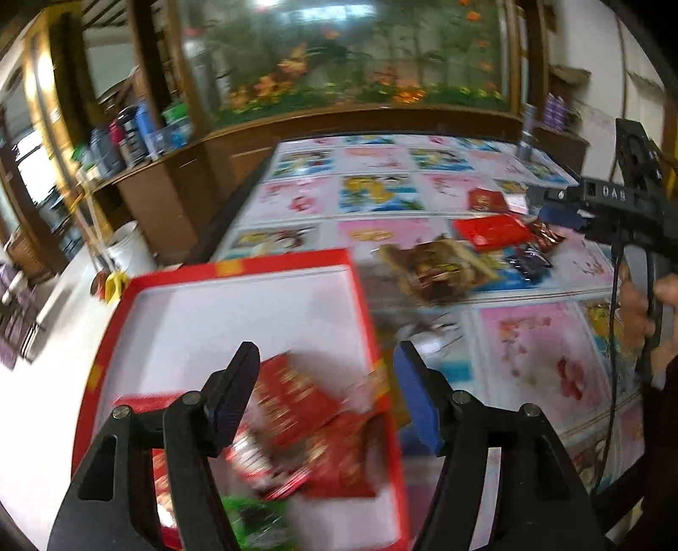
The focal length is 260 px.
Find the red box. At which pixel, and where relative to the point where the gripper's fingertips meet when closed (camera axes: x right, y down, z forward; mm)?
(127, 305), offset (-232, -3, 109)

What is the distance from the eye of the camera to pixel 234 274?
0.870 feet

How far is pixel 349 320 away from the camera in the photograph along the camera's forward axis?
0.223m

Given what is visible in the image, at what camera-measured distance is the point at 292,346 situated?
0.209 metres

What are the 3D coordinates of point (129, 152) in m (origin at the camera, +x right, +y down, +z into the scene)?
(-1.203, -0.766, 1.115)

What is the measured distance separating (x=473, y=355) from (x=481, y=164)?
1.477ft

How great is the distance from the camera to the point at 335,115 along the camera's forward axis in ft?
3.598

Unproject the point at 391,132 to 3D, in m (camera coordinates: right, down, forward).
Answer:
(0.171, -0.381, 0.595)

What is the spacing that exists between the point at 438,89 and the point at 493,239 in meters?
1.294

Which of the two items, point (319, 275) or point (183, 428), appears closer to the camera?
point (183, 428)

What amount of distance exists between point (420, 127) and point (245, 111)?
0.911 m

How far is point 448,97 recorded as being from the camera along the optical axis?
1046mm

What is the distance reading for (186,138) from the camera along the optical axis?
3.655 ft

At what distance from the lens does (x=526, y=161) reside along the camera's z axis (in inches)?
18.15

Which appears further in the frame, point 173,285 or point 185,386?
point 173,285

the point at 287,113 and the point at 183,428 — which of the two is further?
the point at 287,113

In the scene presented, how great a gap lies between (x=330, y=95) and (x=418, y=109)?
45.4 centimetres

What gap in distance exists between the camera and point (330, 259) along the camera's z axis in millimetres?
262
